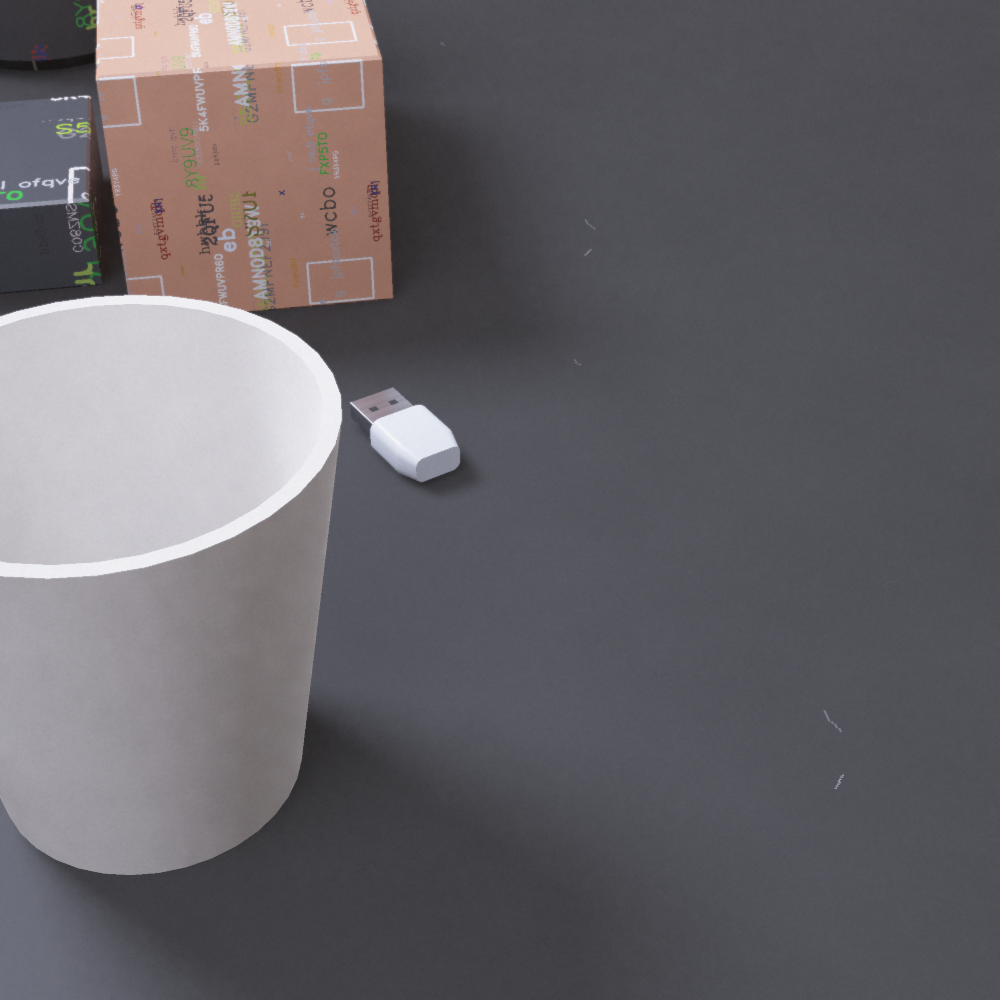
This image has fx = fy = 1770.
Q: What is the depth separation between the cup at column 172, row 639 and the surface at column 470, row 586, the farther of the two? [mm] No need to be exact. Tell me briefly.
A: Just about 104 mm.
Q: Say the depth of the surface at column 225, row 448. [mm] No need to be exact. Answer in a sentence.
A: It's 326 mm away.
Q: How far is the surface at column 953, row 546 from me, looking through this camera? [mm] No need to be exact. Tell me briefly.
A: Maybe 385 mm.
